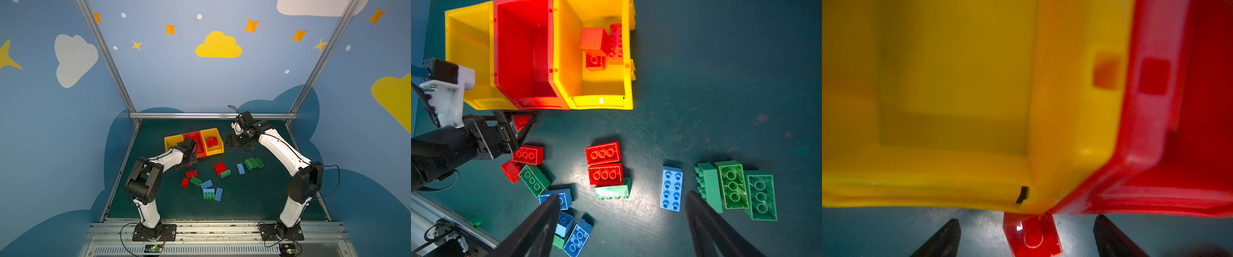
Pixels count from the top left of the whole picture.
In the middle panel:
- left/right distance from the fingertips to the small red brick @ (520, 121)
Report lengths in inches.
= 7.4 to the left
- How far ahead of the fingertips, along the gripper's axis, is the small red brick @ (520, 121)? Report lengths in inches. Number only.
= 7.8
